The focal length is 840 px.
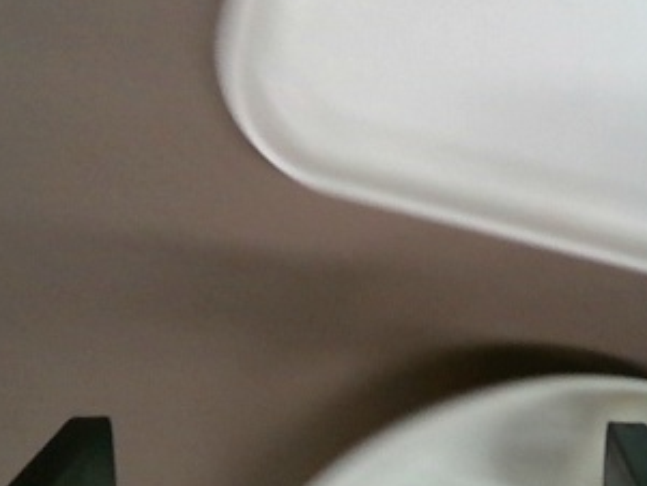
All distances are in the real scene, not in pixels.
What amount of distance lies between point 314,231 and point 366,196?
0.02 metres

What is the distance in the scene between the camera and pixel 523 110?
0.22 meters

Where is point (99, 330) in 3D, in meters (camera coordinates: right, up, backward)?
(-0.063, -0.024, -0.250)

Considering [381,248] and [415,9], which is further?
[381,248]

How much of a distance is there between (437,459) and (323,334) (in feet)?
0.16

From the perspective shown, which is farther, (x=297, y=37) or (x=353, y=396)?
(x=353, y=396)

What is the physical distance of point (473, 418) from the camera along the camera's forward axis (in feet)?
0.80

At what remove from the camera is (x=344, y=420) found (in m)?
0.25

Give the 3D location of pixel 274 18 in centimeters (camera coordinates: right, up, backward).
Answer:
(-1.3, 5.9, -21.7)

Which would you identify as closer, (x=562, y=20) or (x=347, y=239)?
(x=562, y=20)

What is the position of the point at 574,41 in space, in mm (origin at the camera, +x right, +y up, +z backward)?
(67, 54, -214)

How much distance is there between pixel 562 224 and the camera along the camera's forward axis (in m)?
0.23

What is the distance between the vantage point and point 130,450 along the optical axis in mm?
260

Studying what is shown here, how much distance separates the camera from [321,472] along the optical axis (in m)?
0.26

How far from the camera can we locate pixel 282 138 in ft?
0.74

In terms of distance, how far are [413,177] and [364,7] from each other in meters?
0.05

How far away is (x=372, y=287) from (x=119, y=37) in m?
0.10

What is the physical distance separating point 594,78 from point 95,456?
0.15 metres

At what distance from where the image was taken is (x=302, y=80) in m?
0.22

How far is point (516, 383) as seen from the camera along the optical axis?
0.803 ft

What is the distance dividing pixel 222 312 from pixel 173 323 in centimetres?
1.5
